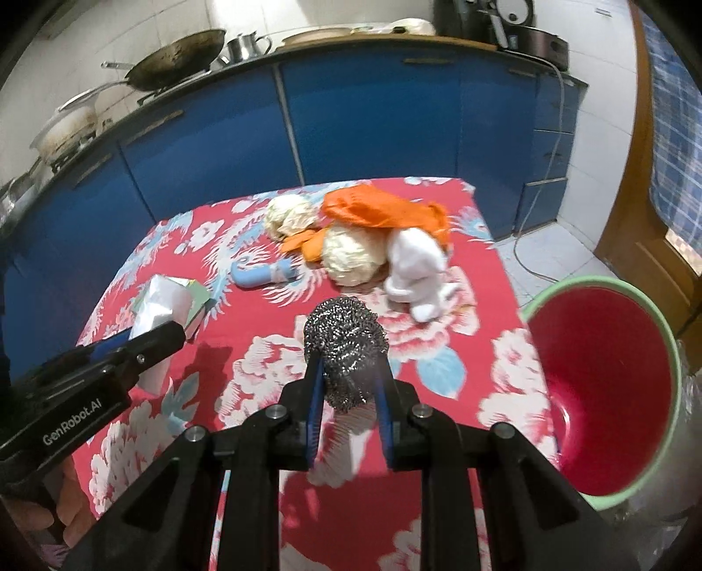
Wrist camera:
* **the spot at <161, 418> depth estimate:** 17.0 cm
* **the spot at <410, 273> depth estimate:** 17.7 cm
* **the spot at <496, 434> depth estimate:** 6.3 cm
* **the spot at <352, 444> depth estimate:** 14.8 cm
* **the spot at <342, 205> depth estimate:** 19.5 cm
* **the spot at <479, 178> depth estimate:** 77.2 cm
